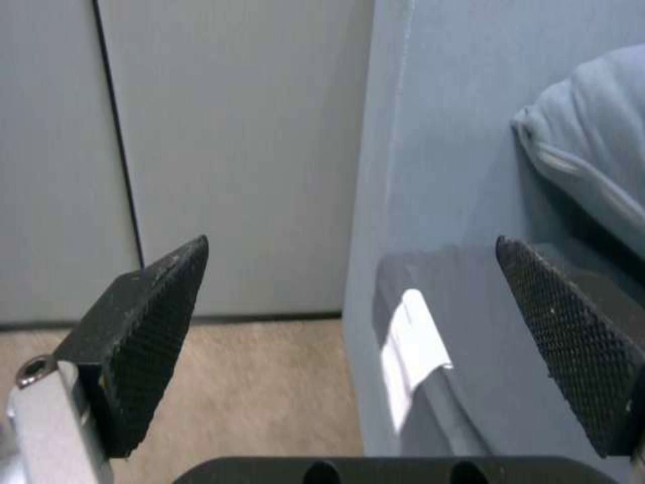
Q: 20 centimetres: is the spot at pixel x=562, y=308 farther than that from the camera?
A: No
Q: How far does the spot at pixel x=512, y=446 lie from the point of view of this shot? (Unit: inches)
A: 8.7 inches
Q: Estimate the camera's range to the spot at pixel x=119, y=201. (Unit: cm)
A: 56.2 centimetres
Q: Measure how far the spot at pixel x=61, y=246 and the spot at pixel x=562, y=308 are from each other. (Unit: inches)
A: 29.0 inches
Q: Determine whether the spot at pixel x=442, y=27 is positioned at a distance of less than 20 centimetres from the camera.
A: No
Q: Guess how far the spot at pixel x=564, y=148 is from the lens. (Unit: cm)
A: 35.6 centimetres
